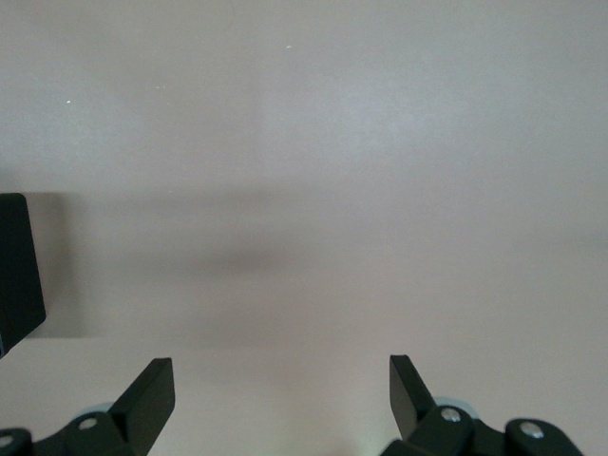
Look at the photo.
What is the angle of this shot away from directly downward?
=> Approx. 12 degrees.
